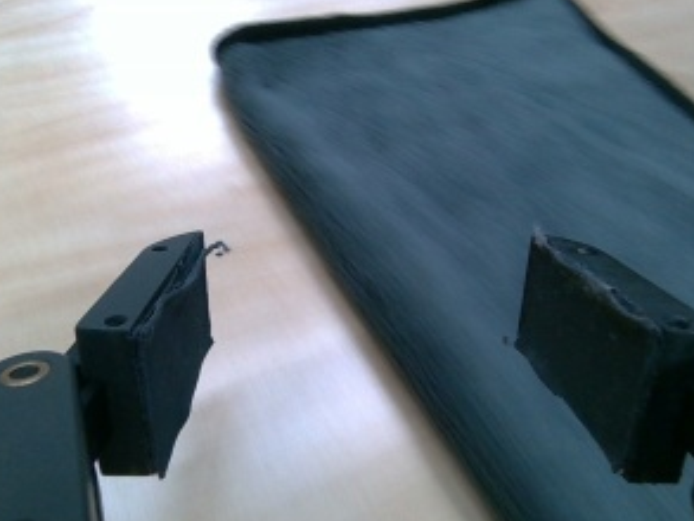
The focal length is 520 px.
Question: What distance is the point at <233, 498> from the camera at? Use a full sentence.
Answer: The range from the camera to the point at <233, 498> is 5 inches.

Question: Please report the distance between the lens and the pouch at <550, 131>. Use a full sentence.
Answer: The distance between the camera and the pouch at <550, 131> comes out to 8 inches.

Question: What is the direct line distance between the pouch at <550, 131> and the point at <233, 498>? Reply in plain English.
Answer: Straight-line distance, the pouch at <550, 131> to the point at <233, 498>: 7 inches.

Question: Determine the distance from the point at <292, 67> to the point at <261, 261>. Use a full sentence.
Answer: From the point at <292, 67> to the point at <261, 261> it is 4 inches.

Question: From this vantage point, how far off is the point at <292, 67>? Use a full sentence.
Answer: The camera sees the point at <292, 67> at a depth of 8 inches.

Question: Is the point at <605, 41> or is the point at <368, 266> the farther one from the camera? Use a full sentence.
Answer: In this photo, of the point at <605, 41> and the point at <368, 266>, the more distant one is the point at <605, 41>.

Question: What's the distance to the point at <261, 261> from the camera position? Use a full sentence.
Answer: The estimated depth of the point at <261, 261> from the camera is 6 inches.

